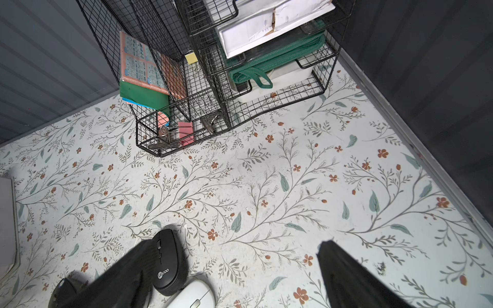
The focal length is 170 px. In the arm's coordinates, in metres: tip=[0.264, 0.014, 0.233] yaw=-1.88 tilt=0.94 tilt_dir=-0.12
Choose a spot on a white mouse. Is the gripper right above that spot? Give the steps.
White mouse: at (196, 296)
Where the gripper would land: (272, 244)
Offset right in the image ≈ -0.121 m
Offset up in the image ≈ -0.071 m
Image right, in the arm's axes = (cos(yaw), sin(yaw)) = (cos(-1.88), sin(-1.88)) = (-0.304, -0.953)
Image up, in the arm's axes = (-sin(yaw), cos(yaw)) = (0.953, -0.304)
Move = offset right × image right + offset up × image up = -0.121 × (-0.304, -0.953) + (-0.071) × (0.953, -0.304) = (-0.031, 0.137) m
New position = tip + move = (0.264, 0.014) + (-0.031, 0.137) = (0.233, 0.151) m
Length of the move = √((-0.031)² + 0.137²) = 0.140 m
Lined up (within 0.02 m)? 0.140 ≥ 0.02, so no
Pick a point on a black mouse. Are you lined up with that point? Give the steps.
Black mouse: at (172, 268)
Where the gripper would land: (272, 244)
Offset right in the image ≈ -0.167 m
Offset up in the image ≈ -0.038 m
Image right, in the arm's axes = (cos(yaw), sin(yaw)) = (cos(-1.88), sin(-1.88)) = (-0.304, -0.953)
Image up, in the arm's axes = (-sin(yaw), cos(yaw)) = (0.953, -0.304)
Move = offset right × image right + offset up × image up = -0.167 × (-0.304, -0.953) + (-0.038) × (0.953, -0.304) = (0.015, 0.171) m
New position = tip + move = (0.264, 0.014) + (0.015, 0.171) = (0.279, 0.185) m
Length of the move = √(0.015² + 0.171²) = 0.172 m
Lined up (within 0.02 m)? 0.172 ≥ 0.02, so no
